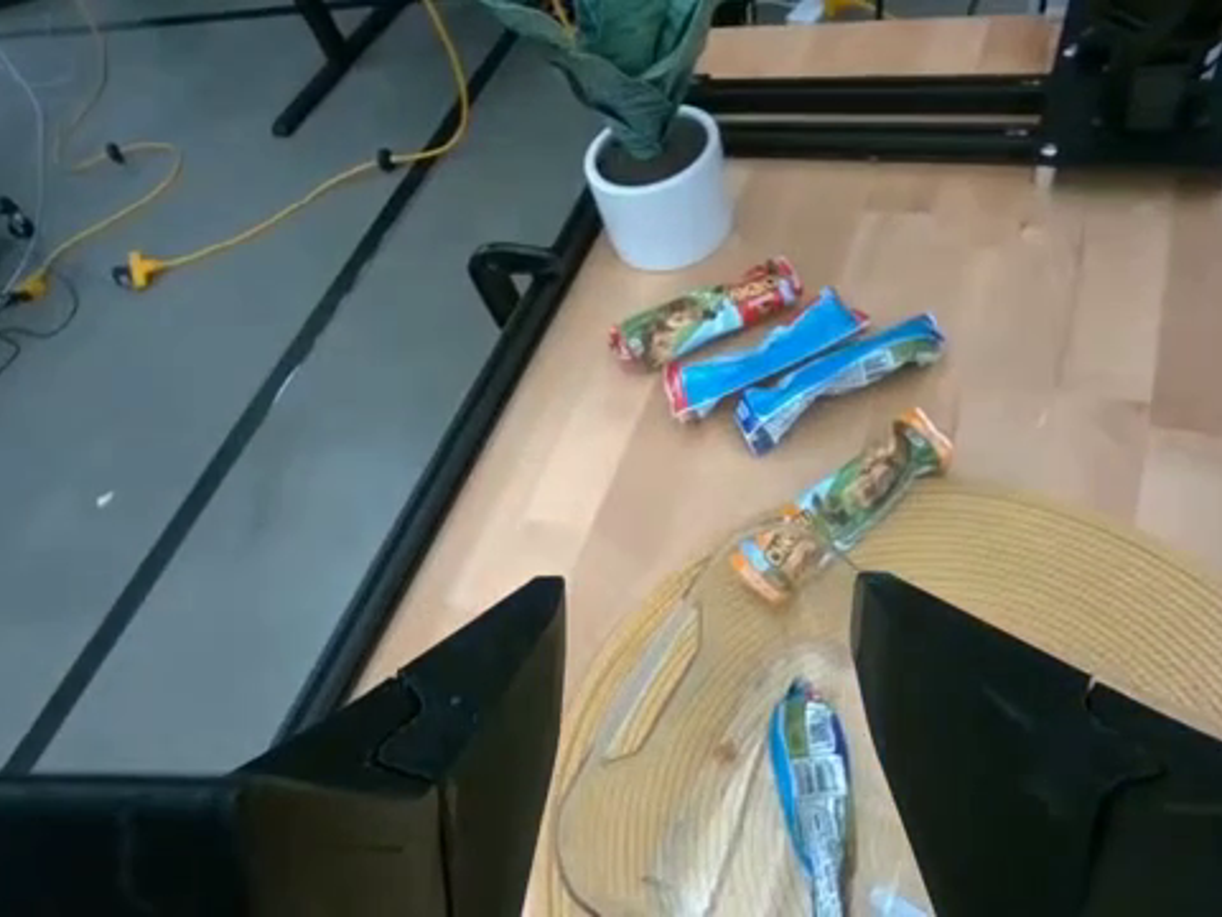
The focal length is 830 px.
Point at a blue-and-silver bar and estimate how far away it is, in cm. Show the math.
Position in the image: (810, 780)
Edge pixels: (779, 804), (849, 792)
Span in the image = sqrt((849 - 779)^2 + (804 - 792)^2) = 71 px
Real span: about 3.2 cm
Distance from the camera = focal length * real span / span in the image = 830 * 3.2 / 71 = 37.4 cm
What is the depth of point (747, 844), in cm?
38.5
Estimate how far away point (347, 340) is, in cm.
209.8
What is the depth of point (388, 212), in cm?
234.1
